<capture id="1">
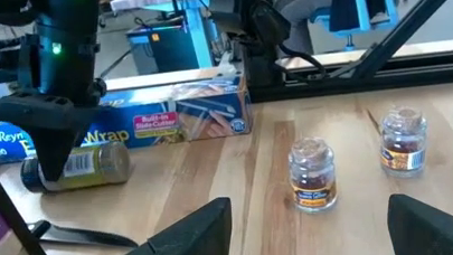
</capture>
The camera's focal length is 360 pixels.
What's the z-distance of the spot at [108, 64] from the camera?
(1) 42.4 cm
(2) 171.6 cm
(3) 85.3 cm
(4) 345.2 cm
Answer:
4
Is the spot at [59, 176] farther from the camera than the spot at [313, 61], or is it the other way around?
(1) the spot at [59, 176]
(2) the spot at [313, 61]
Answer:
2
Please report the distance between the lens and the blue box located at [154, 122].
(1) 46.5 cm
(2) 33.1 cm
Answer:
1
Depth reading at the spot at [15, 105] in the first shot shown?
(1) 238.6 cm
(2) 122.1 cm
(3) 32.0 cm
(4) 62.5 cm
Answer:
3
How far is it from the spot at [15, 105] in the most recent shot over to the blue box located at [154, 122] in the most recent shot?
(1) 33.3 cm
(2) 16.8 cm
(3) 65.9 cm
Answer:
2
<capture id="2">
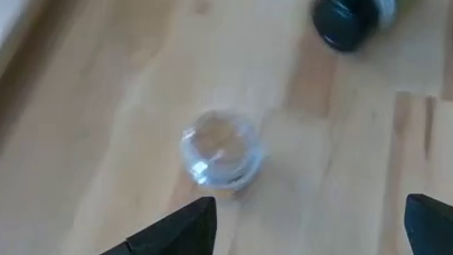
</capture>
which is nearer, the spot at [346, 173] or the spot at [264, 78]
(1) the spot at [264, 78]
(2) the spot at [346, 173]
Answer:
2
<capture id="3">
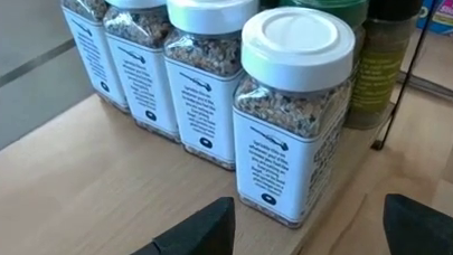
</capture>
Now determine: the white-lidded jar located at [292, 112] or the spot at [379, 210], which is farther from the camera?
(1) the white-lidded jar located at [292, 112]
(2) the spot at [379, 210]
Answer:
2
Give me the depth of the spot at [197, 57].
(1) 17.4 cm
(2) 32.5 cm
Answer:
1
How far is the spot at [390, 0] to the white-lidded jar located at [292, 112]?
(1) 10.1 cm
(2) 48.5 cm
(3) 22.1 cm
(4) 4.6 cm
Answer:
1
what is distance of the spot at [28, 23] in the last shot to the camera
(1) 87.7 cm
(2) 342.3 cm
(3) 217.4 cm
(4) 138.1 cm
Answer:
3
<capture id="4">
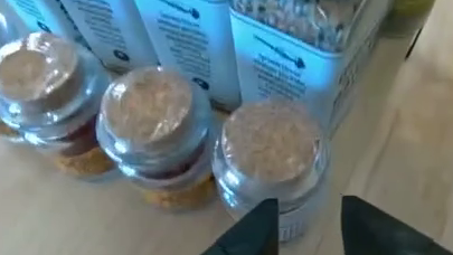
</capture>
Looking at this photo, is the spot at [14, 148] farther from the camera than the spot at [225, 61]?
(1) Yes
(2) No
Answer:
1
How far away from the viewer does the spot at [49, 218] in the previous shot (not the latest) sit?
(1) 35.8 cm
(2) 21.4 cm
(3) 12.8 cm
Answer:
2
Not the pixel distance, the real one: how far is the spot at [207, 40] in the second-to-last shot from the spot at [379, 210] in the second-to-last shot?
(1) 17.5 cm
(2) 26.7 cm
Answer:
1
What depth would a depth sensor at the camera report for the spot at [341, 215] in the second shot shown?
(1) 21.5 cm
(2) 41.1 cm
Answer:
1
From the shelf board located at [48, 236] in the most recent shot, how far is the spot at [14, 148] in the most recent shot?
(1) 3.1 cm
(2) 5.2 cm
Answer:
2
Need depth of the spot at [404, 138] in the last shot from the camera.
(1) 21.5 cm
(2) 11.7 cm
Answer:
1
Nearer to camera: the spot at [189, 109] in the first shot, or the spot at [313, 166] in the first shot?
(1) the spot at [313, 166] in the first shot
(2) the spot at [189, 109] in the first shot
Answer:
1
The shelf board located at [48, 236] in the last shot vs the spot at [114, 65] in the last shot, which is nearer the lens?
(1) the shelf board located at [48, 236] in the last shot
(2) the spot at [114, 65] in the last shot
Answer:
1
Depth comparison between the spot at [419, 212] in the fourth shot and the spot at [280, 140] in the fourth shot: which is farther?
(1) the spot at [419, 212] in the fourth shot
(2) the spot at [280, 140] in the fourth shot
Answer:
1
